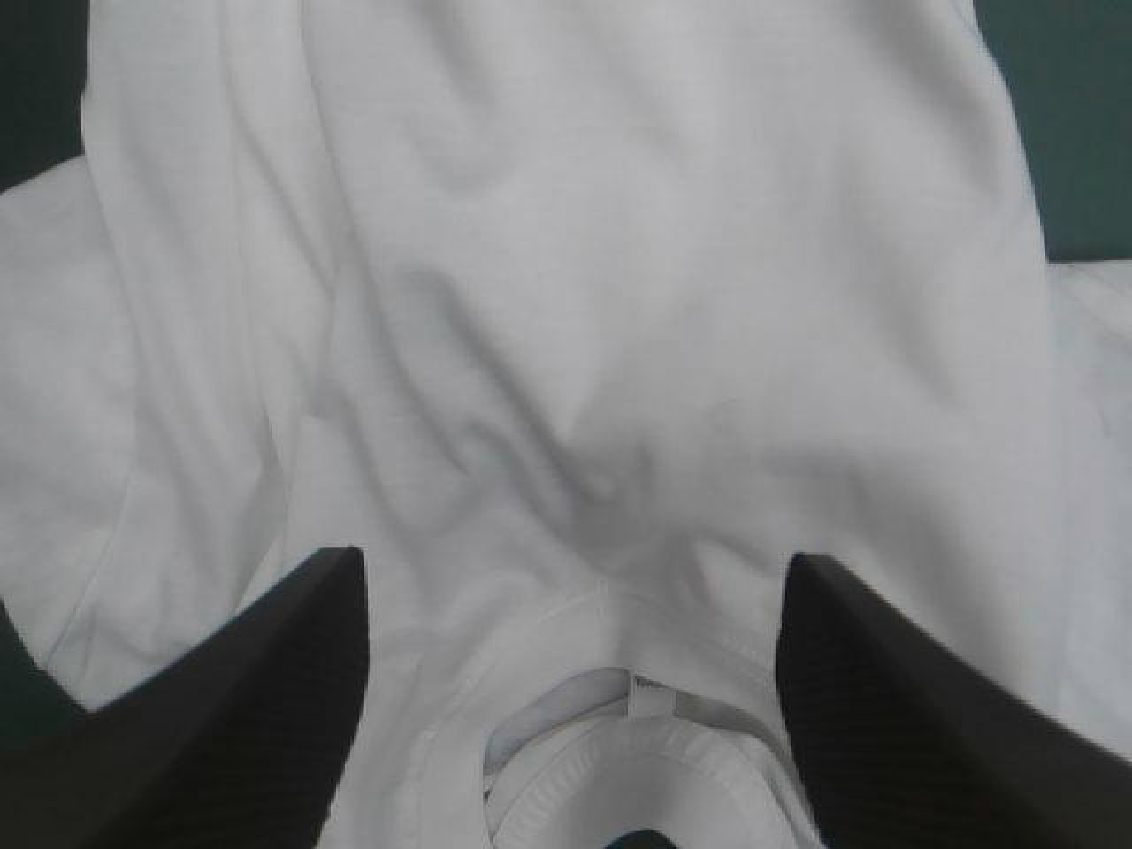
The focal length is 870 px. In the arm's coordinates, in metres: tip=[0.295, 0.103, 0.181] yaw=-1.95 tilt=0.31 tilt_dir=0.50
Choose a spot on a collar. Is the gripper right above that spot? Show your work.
Collar: at (619, 710)
Where the gripper would land: (661, 458)
Error right in the picture ~ -0.010 m
Error up in the picture ~ -0.073 m
Picture right, in the arm's axes = (cos(yaw), sin(yaw)) = (cos(-1.95), sin(-1.95)) = (-0.370, -0.929)
Picture up, in the arm's axes = (-sin(yaw), cos(yaw)) = (0.929, -0.370)
Move = error right * picture right + error up * picture up = -0.010 * (-0.370, -0.929) + (-0.073) * (0.929, -0.370) = (-0.064, 0.036) m
New position = tip + move = (0.295, 0.103) + (-0.064, 0.036) = (0.231, 0.139) m
Distance to move = sqrt((-0.064)**2 + 0.036**2) = 0.073 m
Lined up (within 0.02 m)? 0.073 >= 0.02, so no
